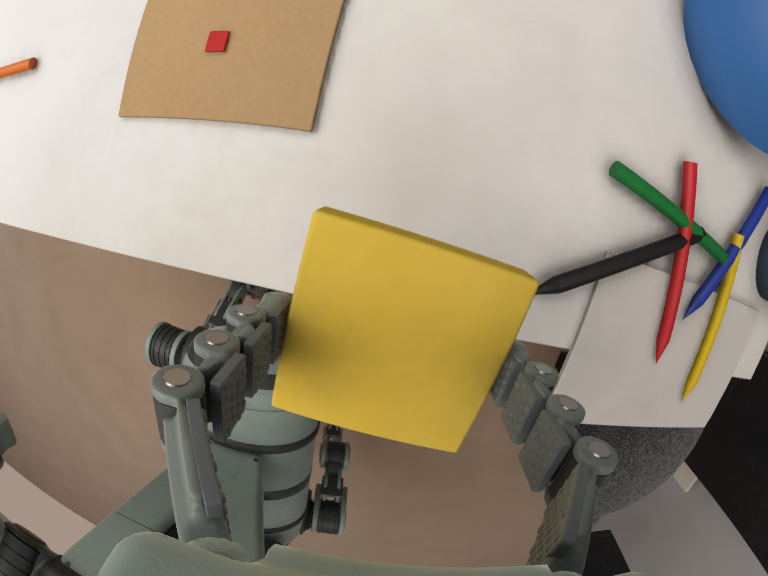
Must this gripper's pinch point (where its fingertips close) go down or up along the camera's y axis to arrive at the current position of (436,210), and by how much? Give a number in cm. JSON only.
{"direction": "up", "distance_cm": 8.7}

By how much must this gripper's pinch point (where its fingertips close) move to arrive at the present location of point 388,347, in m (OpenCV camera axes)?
(-0.002, -0.003, -0.008)

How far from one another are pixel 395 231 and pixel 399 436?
0.09 metres

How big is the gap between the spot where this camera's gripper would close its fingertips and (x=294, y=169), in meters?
0.19

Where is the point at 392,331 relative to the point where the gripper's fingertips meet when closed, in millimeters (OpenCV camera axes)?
(-1, -10, -10)

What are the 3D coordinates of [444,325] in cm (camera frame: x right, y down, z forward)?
(2.3, 1.4, 13.6)

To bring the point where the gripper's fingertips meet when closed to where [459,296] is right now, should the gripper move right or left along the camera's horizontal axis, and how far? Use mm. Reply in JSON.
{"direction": "right", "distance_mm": 24}

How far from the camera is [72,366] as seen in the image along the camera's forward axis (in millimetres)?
1233

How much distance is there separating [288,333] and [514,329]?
90 millimetres

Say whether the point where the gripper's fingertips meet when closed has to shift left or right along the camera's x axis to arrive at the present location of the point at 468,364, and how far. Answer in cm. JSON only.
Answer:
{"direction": "right", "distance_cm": 3.0}

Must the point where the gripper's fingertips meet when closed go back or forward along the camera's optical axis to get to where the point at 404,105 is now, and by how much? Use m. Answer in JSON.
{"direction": "forward", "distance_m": 0.104}

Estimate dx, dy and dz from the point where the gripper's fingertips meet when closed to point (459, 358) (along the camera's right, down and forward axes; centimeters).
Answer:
(2.6, 0.2, -0.7)

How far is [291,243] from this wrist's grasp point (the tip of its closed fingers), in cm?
17.2

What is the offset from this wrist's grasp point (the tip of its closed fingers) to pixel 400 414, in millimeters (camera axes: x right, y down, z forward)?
(3, 28, 2)

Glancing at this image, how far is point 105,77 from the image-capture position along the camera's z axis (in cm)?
23.8

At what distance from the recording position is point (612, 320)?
292mm

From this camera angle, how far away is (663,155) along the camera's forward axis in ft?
0.82

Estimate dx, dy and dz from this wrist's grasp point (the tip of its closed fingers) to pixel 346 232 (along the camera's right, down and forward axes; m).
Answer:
(-0.017, -0.046, -0.021)

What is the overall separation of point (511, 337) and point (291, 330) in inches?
3.45

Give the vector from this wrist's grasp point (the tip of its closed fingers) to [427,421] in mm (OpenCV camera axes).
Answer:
(15, 32, 3)
